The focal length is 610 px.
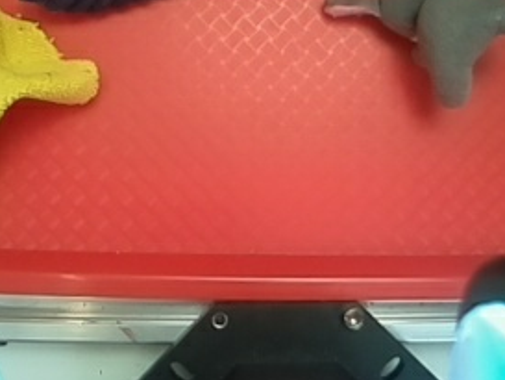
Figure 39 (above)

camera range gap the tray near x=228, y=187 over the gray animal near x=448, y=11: 1.7 inches
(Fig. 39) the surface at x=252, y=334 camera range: 11.2 inches
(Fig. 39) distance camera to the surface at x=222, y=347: 11.1 inches
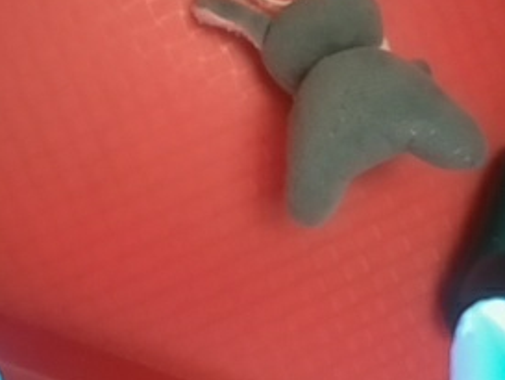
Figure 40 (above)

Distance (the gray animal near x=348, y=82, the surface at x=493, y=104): 3.2 inches
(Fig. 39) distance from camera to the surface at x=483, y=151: 11.8 inches
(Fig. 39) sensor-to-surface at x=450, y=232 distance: 11.8 inches
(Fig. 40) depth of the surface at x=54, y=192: 7.9 inches
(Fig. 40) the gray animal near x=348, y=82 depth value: 6.4 inches
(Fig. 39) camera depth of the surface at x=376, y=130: 11.7 inches
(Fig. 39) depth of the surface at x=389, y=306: 11.5 inches
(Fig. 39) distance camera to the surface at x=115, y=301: 11.5 inches
